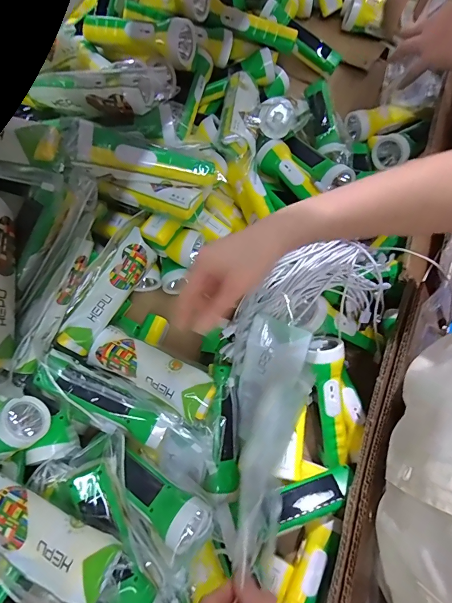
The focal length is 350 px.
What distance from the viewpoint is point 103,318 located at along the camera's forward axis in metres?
0.442

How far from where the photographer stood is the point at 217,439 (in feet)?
1.437

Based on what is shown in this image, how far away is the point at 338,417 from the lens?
433 millimetres

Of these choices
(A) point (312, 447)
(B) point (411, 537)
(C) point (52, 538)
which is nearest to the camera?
(B) point (411, 537)

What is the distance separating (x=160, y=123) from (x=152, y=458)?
0.427 metres

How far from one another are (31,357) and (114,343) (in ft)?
0.301

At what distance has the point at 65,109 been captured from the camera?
18.17 inches

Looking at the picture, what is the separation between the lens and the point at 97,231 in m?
0.521

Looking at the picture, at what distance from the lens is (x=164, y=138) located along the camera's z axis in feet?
1.488

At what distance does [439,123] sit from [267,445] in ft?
1.627

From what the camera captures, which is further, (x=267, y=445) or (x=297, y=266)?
(x=297, y=266)

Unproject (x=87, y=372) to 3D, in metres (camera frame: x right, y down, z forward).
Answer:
(-0.169, 0.086, 0.426)

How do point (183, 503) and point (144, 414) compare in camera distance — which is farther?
point (144, 414)

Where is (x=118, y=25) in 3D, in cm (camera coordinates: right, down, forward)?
(-14.7, -37.8, 48.1)

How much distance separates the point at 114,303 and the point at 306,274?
242 mm

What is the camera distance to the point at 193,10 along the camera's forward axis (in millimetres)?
517

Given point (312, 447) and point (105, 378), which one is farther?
point (312, 447)

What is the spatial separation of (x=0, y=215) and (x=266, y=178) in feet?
1.208

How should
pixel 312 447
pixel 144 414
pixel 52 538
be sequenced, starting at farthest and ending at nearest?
pixel 312 447, pixel 144 414, pixel 52 538

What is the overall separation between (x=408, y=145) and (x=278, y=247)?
1.133ft

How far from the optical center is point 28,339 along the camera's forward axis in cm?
38.6

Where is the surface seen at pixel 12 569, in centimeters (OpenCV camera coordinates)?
(-19.7, 24.7, 32.4)

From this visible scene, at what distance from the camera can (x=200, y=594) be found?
0.396m
